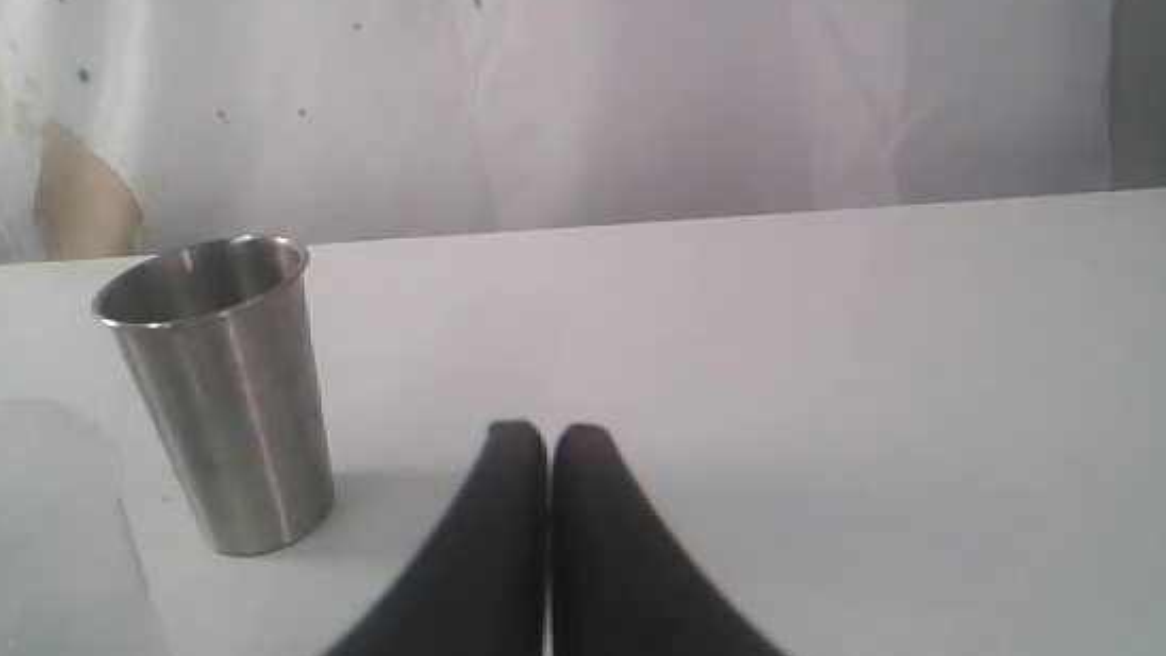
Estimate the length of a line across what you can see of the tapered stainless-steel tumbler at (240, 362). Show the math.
Actual size ≈ 12.7 cm
Edges: (185, 250), (318, 522)
Size in pixels = sqrt((318 - 185)^2 + (522 - 250)^2) = 303 px
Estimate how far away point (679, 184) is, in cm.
80.7
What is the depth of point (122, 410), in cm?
60.0
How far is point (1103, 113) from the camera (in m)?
0.72
